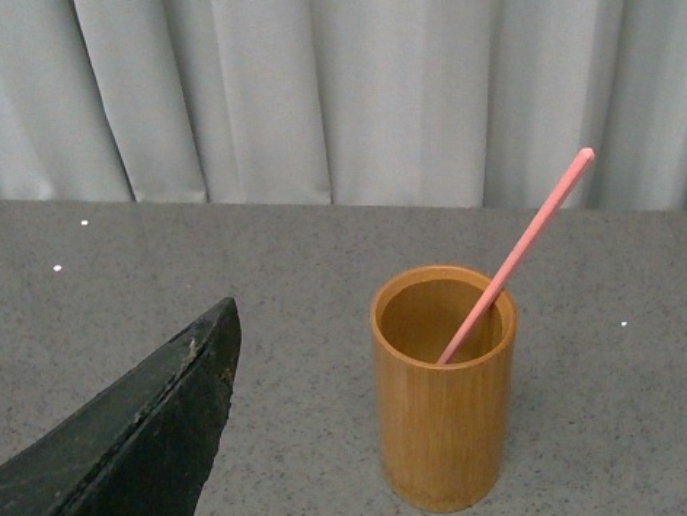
gripper cam: up or down to line up with the holder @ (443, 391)?
1) up 2) down
2) down
What distance separates the holder from the camera?
1) 8.0 inches 2) 11.7 inches 3) 17.1 inches 4) 24.9 inches
2) 11.7 inches
